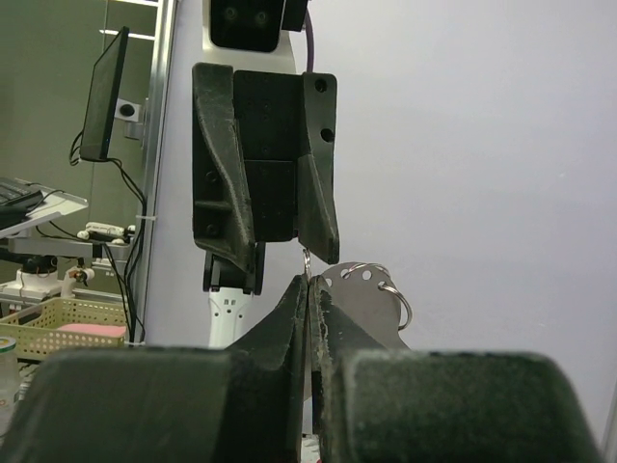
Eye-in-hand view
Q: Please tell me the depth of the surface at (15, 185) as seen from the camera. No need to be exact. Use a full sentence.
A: The camera sees the surface at (15, 185) at a depth of 69 cm.
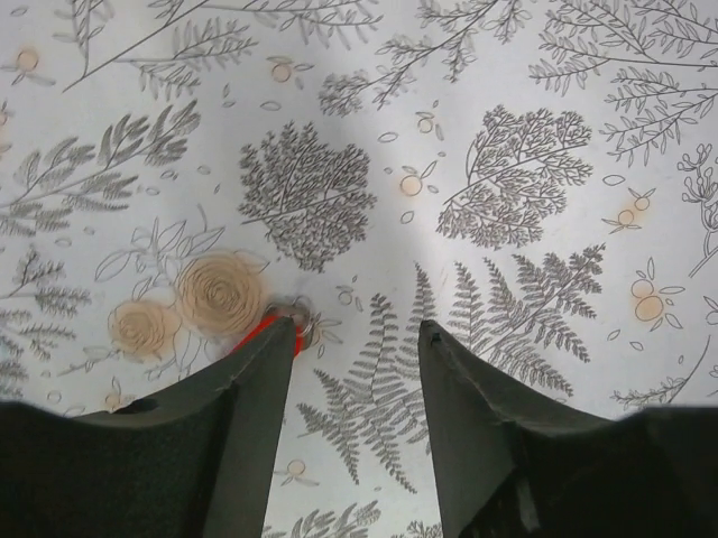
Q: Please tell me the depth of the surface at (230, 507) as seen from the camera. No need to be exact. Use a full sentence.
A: The camera sees the surface at (230, 507) at a depth of 8 cm.
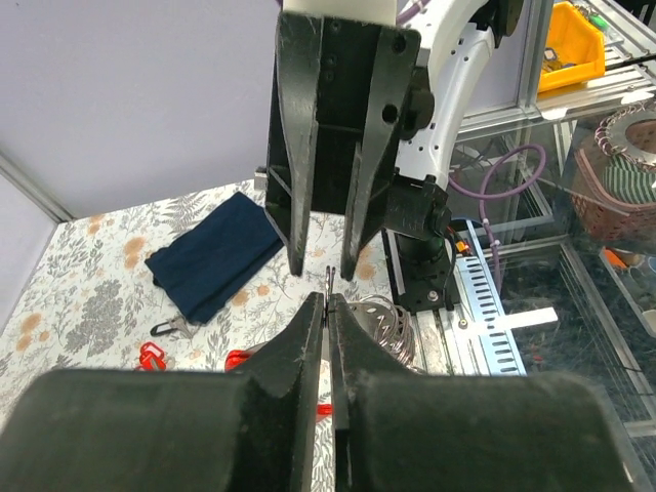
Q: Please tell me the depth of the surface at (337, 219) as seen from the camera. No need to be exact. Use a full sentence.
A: The camera sees the surface at (337, 219) at a depth of 69 cm.
